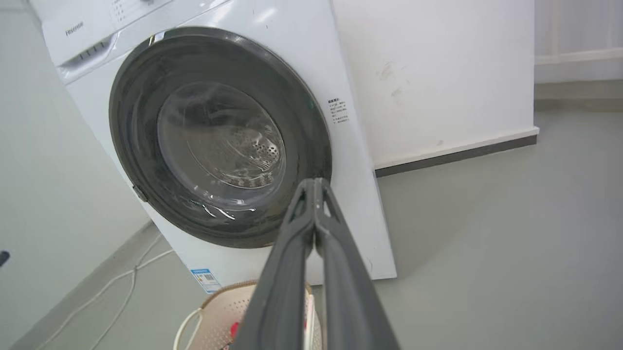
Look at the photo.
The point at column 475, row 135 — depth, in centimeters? 100.2 cm.
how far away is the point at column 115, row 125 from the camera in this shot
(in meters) 0.506 m.
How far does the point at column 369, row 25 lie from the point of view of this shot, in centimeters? 87.5 cm.
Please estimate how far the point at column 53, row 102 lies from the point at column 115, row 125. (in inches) 38.3 in.
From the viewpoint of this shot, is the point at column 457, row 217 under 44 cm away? No.
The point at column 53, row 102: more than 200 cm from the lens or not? No.
